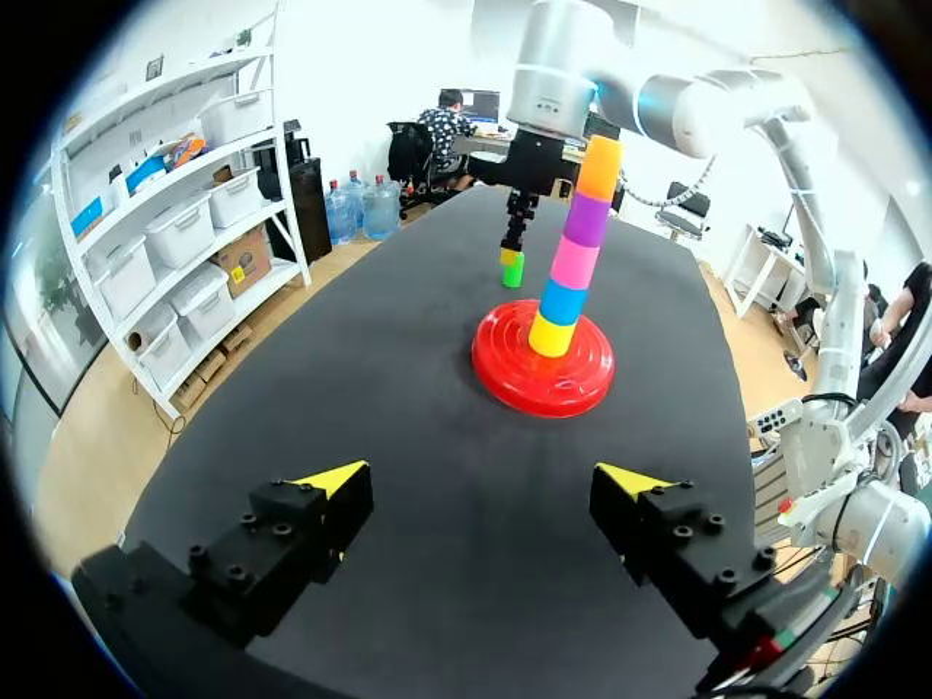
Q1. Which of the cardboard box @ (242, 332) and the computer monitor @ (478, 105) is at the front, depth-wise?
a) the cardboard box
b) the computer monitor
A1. a

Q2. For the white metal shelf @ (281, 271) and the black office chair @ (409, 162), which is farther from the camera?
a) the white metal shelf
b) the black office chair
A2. b

